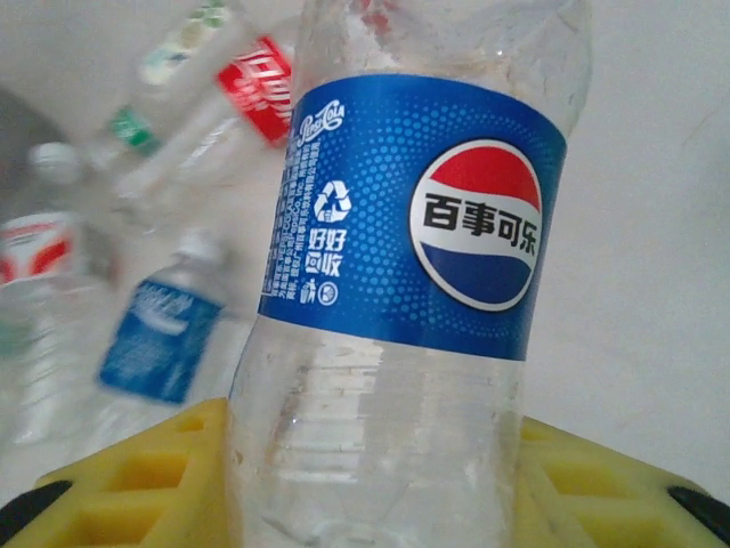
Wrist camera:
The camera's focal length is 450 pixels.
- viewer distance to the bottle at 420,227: 68 mm.
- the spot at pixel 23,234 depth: 309 mm.
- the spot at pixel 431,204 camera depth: 68 mm.
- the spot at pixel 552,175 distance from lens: 78 mm.
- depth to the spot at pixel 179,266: 290 mm.
